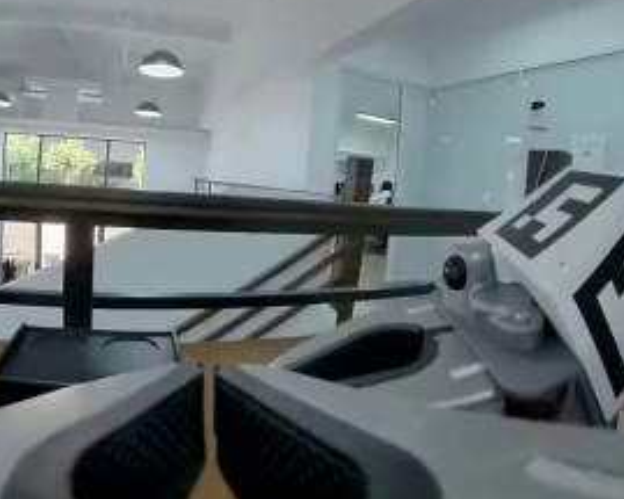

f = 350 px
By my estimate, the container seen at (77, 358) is 0.40m from the camera.
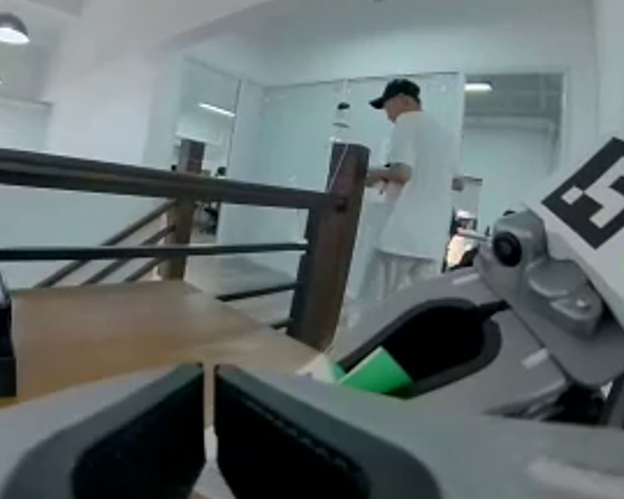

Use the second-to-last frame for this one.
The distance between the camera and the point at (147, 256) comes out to 2.04m.
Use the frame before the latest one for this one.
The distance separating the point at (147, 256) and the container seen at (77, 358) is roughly 1.79m.
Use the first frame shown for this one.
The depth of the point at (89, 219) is 0.56m.
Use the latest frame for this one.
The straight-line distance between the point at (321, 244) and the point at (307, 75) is 3.09m.
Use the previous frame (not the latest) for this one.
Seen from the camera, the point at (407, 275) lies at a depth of 4.18m.
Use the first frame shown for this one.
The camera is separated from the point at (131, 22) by 3.73m.
